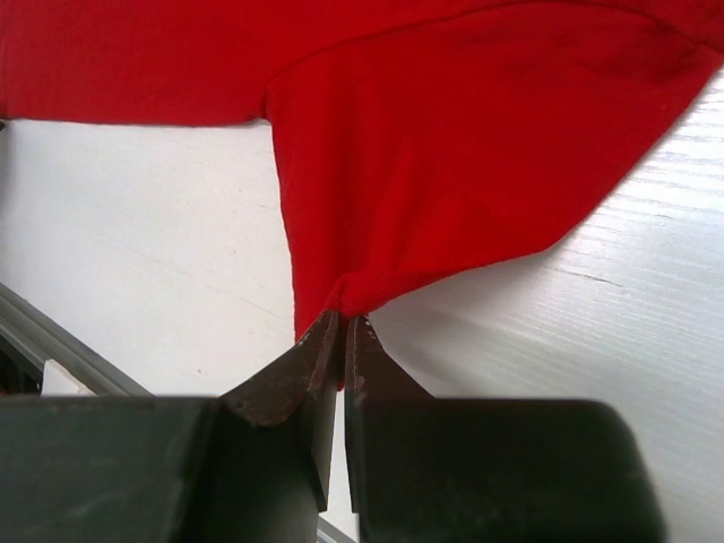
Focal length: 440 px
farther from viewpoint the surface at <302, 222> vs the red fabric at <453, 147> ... the surface at <302, 222>
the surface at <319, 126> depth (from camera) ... 0.21 m
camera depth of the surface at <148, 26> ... 0.30 m
